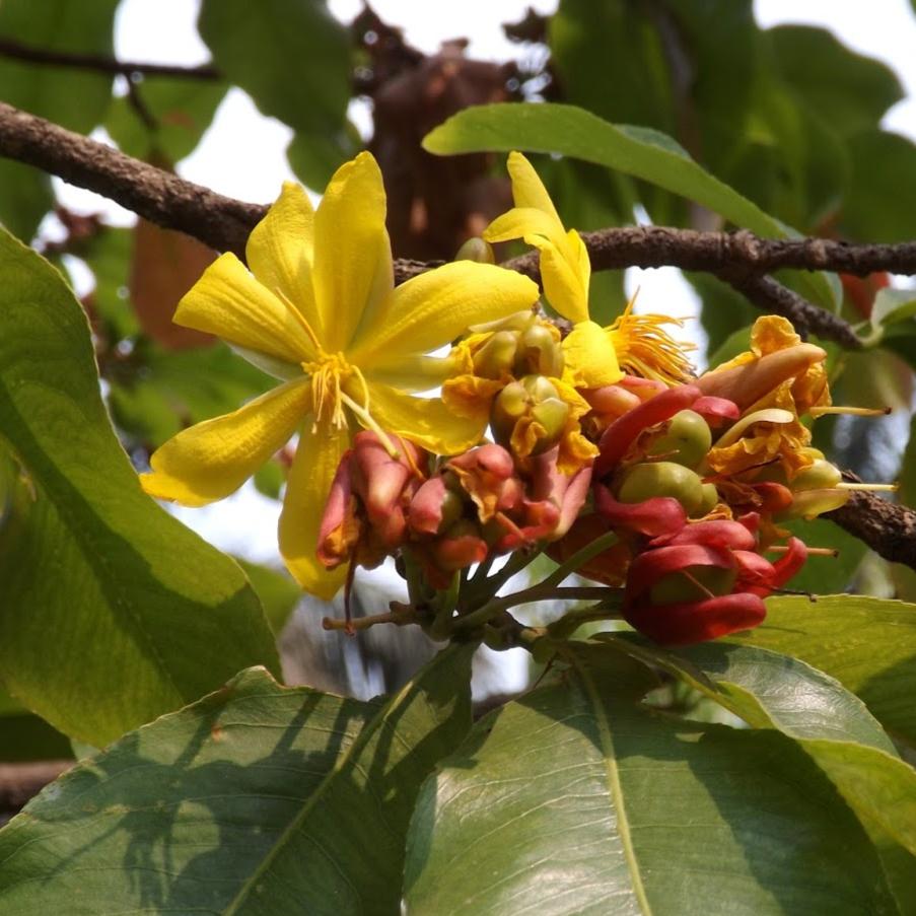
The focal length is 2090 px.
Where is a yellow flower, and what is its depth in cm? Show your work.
Location: (328, 354)
Opposite edges: (203, 503), (379, 174)
Size in pixels = sqrt((379 - 203)**2 + (503 - 174)**2) = 373 px
Physical size ~ 4.1 cm
Depth = focal length * physical size / size in pixels = 2090 * 4.1 / 373 = 23.0 cm
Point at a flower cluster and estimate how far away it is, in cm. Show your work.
Location: (502, 422)
Opposite edges: (178, 321), (842, 503)
Size in pixels = sqrt((842 - 178)**2 + (503 - 321)**2) = 688 px
Physical size ~ 7.5 cm
Depth = focal length * physical size / size in pixels = 2090 * 7.5 / 688 = 22.8 cm
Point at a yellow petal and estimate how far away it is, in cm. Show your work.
Location: (351, 252)
Opposite edges: (343, 349), (359, 154)
Size in pixels = sqrt((359 - 343)**2 + (349 - 154)**2) = 196 px
Physical size ~ 2.2 cm
Depth = focal length * physical size / size in pixels = 2090 * 2.2 / 196 = 23.5 cm
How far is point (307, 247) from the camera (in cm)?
23.3
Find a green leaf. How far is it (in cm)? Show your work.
Location: (612, 154)
Opposite edges: (466, 109), (834, 300)
Size in pixels = sqrt((834 - 466)**2 + (300 - 109)**2) = 415 px
Physical size ~ 5.6 cm
Depth = focal length * physical size / size in pixels = 2090 * 5.6 / 415 = 28.2 cm
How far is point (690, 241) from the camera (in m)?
0.278
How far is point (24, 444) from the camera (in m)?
0.250
